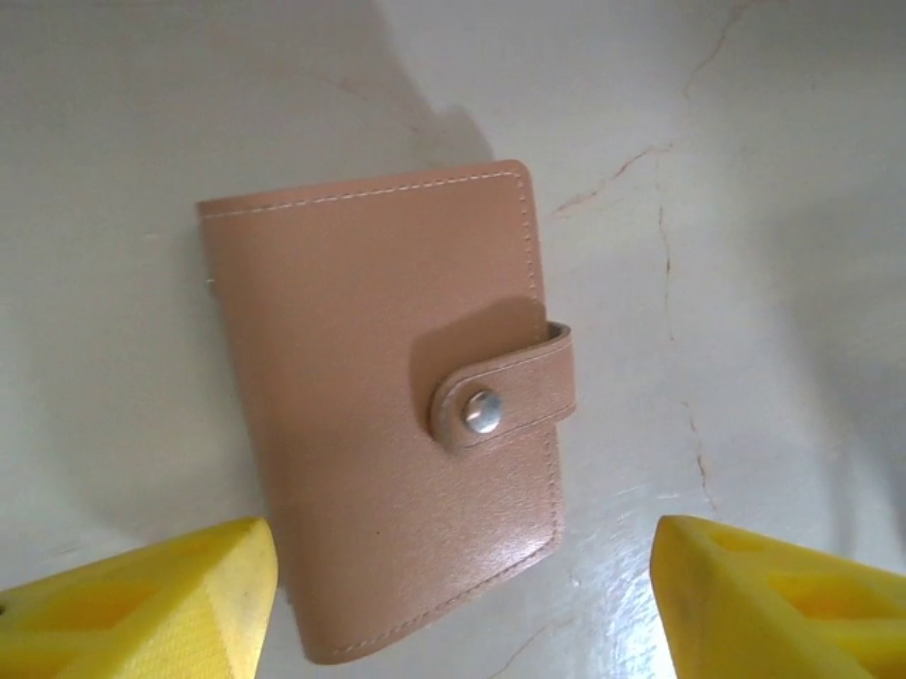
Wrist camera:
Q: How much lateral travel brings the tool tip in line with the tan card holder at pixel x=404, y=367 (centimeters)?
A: left 1.2
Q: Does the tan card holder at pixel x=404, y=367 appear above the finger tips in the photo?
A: yes
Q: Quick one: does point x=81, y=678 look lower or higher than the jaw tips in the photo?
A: lower
